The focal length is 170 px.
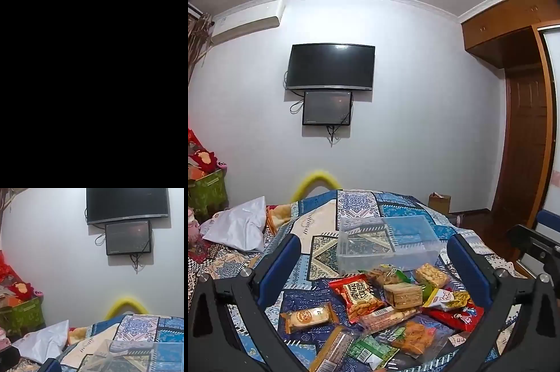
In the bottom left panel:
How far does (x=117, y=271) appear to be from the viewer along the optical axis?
157.5 cm

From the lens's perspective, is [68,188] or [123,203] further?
[68,188]

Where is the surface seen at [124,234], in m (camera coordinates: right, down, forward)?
(0.264, -0.392, 1.430)

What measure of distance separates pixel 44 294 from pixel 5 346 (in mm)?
949

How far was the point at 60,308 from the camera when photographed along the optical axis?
187.8 cm

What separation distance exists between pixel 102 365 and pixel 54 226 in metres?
1.623

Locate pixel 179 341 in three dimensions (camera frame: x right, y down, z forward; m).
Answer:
(0.330, 0.230, 0.561)

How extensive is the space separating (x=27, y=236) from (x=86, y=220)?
0.839 metres

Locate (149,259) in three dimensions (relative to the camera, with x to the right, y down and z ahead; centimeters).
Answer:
(49.1, -19.5, 144.7)

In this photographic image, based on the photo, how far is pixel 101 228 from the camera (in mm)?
1591

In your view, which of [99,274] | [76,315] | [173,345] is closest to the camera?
[173,345]

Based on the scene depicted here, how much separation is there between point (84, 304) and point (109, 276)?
1.289 ft

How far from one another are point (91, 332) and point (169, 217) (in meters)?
1.155

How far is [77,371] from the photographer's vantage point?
0.521 metres

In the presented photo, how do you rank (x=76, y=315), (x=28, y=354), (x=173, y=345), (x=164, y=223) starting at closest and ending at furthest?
(x=173, y=345) → (x=28, y=354) → (x=164, y=223) → (x=76, y=315)

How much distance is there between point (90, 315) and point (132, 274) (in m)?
0.602

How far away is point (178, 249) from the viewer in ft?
4.373

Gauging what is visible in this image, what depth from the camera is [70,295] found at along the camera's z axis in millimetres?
1805

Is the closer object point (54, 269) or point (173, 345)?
point (173, 345)

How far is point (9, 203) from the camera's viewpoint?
206.4 centimetres

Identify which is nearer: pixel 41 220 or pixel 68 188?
pixel 68 188

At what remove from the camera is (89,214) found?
153.3 cm

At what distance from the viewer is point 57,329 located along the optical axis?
3.652ft
